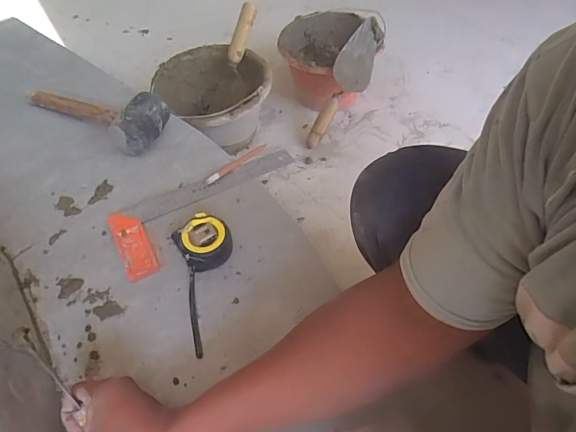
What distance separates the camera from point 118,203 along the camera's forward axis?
614 mm

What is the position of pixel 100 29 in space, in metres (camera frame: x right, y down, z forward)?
(-0.605, -0.601, 1.281)

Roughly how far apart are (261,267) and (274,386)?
19.8 cm

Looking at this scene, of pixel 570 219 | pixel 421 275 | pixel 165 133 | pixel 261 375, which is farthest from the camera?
pixel 165 133

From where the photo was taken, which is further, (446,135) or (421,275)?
(446,135)

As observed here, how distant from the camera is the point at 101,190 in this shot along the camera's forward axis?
0.63 m

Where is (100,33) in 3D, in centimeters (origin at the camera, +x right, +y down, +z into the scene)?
(-60.7, -59.0, 128.6)

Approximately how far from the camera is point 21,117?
0.73 m

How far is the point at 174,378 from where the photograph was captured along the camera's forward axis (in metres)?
0.46

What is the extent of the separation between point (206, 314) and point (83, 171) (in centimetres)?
33.6

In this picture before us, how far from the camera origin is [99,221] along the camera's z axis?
23.46 inches

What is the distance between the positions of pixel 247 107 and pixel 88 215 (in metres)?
0.37

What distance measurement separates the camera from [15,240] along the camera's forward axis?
570 mm

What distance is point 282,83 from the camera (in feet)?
3.61

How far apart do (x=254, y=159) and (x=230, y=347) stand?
1.024 feet

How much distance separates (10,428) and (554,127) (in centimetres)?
46.2

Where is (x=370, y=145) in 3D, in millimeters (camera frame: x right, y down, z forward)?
(191, -164, 952)

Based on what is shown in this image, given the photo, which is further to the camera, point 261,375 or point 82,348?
point 82,348

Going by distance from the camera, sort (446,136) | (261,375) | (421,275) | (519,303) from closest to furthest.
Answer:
(519,303)
(421,275)
(261,375)
(446,136)

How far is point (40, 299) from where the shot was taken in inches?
20.47

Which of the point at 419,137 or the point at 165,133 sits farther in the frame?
the point at 419,137

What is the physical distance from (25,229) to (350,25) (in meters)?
0.85

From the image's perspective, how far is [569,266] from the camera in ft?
0.73
